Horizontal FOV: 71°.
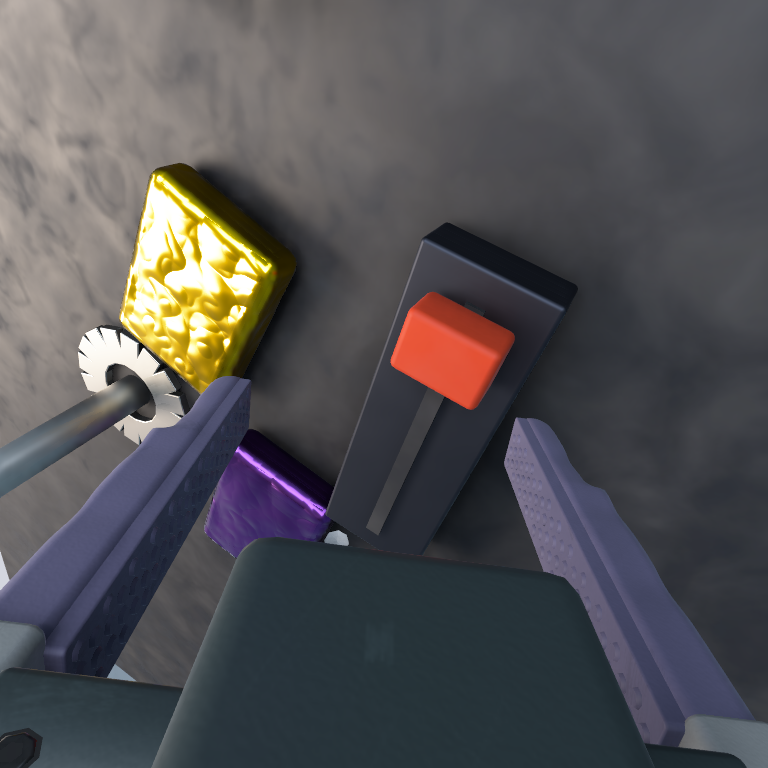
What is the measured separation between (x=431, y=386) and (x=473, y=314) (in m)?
0.03

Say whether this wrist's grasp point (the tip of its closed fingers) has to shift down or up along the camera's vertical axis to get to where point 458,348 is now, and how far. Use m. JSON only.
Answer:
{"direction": "up", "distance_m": 0.024}

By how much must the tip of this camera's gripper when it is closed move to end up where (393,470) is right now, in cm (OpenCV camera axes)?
(0.6, 3.1, 9.8)

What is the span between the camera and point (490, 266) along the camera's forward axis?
199mm

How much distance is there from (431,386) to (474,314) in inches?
1.24

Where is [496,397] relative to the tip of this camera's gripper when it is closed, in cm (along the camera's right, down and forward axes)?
(4.7, -0.6, 5.3)

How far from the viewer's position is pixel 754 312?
0.19m

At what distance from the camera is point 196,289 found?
270 mm

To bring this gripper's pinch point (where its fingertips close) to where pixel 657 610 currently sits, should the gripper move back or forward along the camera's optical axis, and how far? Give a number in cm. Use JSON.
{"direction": "back", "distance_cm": 7.5}

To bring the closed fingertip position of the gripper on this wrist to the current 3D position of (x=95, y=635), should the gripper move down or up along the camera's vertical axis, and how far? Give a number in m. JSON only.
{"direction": "down", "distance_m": 0.025}

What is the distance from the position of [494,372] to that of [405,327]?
0.04 m

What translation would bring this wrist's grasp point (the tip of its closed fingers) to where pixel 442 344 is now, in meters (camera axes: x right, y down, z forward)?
(0.022, -0.026, 0.025)

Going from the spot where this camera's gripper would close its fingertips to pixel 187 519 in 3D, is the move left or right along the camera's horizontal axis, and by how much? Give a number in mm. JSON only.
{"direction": "left", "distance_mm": 41}

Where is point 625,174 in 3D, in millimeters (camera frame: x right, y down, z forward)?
(82, -71, 184)

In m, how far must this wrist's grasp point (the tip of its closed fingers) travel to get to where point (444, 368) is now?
0.04

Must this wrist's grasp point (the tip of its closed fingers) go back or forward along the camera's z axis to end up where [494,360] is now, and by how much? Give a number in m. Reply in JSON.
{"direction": "forward", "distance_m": 0.019}

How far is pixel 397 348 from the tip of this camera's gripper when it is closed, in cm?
4.4

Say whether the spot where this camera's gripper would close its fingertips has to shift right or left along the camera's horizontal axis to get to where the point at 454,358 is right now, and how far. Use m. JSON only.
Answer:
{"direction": "right", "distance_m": 0.026}

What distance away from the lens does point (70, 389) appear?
43.0cm

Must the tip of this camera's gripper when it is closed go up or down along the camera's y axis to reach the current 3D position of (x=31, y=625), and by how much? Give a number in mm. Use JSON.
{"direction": "down", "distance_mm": 20}
